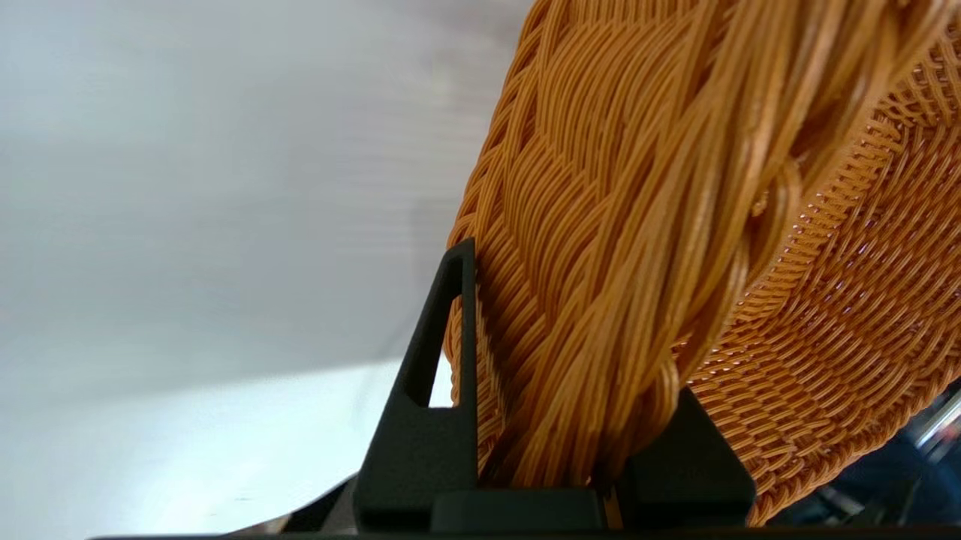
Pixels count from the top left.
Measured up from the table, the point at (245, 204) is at 0.0 centimetres.
